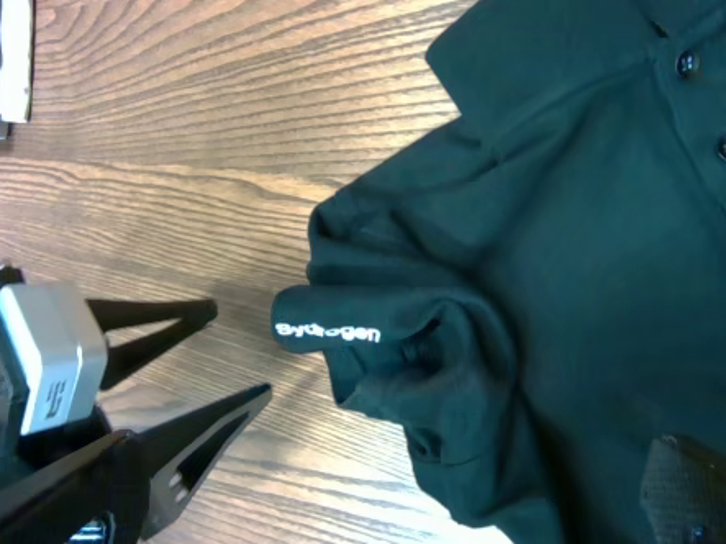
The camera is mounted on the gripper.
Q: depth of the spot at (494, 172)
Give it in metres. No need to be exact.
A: 0.25
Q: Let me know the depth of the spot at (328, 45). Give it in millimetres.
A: 303
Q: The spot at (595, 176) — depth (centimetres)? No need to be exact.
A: 23
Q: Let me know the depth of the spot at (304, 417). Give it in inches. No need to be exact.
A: 13
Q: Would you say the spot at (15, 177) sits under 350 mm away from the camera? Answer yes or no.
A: No
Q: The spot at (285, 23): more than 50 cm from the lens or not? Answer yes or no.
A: No
